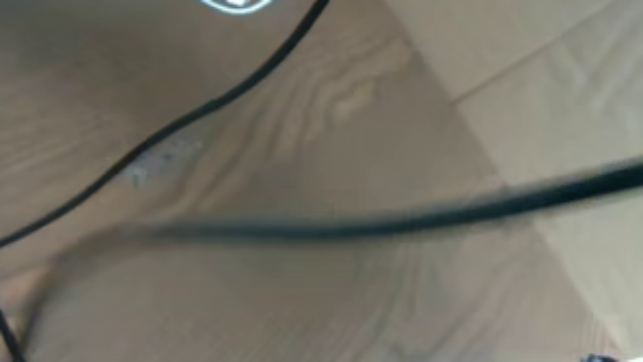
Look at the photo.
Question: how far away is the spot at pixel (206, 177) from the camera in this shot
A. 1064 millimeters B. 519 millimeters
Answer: B

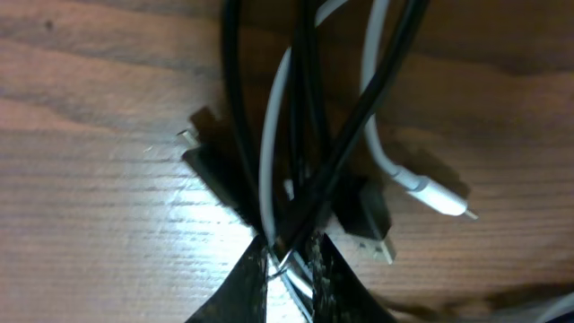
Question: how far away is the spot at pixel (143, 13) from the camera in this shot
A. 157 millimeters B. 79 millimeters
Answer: B

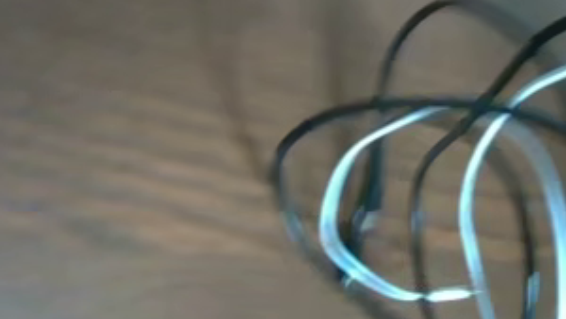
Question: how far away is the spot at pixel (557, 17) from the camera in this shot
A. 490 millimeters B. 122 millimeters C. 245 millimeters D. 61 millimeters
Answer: A

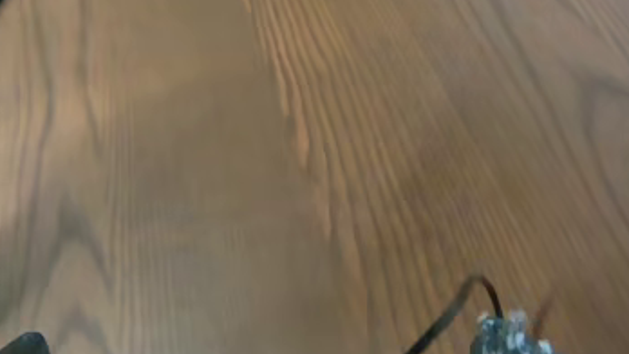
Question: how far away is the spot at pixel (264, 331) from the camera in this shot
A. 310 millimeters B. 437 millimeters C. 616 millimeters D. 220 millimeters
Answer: B

